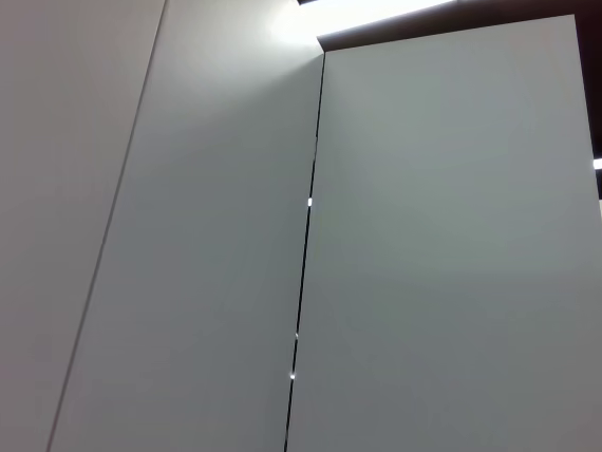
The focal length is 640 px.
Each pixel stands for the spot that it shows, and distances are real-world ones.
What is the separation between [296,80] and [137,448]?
0.631m

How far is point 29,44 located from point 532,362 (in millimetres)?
653

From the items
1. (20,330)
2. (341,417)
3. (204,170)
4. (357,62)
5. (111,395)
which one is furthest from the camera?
(357,62)

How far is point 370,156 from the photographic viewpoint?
104.5 cm

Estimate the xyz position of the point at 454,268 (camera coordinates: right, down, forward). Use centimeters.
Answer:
(21.3, 5.9, 89.4)

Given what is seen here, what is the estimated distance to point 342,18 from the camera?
126.53 inches

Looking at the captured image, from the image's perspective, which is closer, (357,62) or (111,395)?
(111,395)

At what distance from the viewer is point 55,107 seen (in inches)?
20.27

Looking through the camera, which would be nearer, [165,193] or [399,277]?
[165,193]

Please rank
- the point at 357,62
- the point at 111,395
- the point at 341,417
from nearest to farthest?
the point at 111,395
the point at 341,417
the point at 357,62

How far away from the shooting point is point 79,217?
0.537m

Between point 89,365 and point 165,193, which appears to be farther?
point 165,193

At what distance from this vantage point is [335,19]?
3229 mm

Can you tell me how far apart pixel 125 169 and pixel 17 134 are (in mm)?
126

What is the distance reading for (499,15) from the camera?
118.69 inches

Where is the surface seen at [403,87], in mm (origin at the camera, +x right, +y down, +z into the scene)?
(172, -232, 1080)

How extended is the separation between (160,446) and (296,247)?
41.7 cm

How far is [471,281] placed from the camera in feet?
2.875

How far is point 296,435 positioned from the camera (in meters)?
0.863

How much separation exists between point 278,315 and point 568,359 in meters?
0.373

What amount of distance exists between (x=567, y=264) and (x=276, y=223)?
1.276ft

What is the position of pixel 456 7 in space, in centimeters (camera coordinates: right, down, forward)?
(72.5, -101.8, 303.2)

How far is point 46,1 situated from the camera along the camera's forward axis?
506 millimetres
